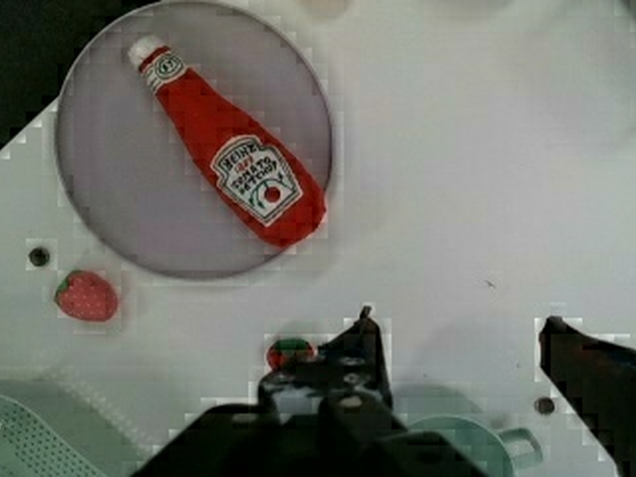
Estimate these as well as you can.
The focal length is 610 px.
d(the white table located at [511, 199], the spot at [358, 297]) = 159mm.
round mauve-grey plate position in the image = [114, 187]
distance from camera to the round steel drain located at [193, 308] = No round steel drain in this image.
